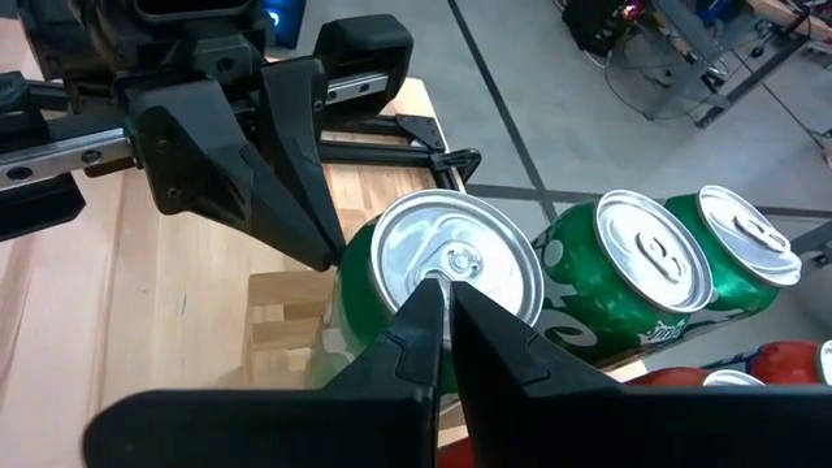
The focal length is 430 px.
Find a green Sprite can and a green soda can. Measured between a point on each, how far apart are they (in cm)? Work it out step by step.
Green Sprite can: pixel (443, 238), depth ≈ 12.7 cm
Green soda can: pixel (752, 259), depth ≈ 18.4 cm
Offset across the image ≈ 14.0 cm
Depth offset = 18.4 - 12.7 = 5.7 cm
Total distance = √(offset across the image² + depth offset²) = √(14.0² + 5.7²) = 15.1 cm
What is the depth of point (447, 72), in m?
2.267
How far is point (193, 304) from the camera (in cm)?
36.8
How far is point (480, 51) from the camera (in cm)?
251.3
